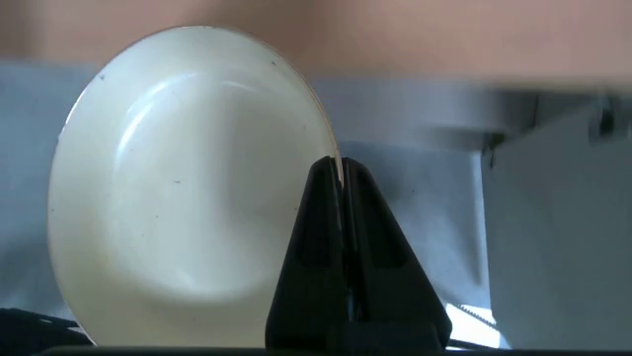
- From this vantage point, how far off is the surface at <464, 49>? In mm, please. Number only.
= 188
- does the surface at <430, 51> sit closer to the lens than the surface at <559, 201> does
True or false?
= true
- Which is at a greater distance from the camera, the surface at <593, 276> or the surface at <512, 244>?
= surface at <512, 244>
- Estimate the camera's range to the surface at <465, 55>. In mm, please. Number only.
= 188
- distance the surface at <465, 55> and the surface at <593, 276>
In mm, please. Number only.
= 244
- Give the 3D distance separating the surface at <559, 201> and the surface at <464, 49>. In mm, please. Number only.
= 267
